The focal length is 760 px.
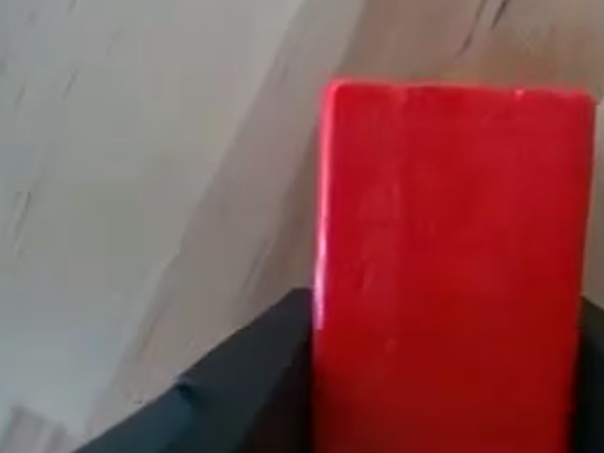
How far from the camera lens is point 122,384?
0.381ft

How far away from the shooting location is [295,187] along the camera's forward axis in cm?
10.8

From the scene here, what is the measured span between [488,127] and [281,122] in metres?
0.04

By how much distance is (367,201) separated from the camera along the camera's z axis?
0.08 m

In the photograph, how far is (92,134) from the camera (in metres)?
0.11

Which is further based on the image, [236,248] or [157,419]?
[236,248]

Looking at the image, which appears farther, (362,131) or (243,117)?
(243,117)

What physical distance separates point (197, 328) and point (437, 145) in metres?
0.05

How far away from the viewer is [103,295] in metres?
0.11

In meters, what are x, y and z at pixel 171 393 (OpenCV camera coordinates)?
(-0.012, 0.016, 0.075)

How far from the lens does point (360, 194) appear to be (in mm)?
82

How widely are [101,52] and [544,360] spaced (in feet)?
0.24

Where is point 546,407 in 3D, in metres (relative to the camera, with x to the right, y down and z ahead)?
(0.027, 0.020, 0.082)

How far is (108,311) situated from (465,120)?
62 mm

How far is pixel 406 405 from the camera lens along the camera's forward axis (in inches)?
3.32

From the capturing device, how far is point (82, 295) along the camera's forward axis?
0.12 meters

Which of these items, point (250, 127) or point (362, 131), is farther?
point (250, 127)
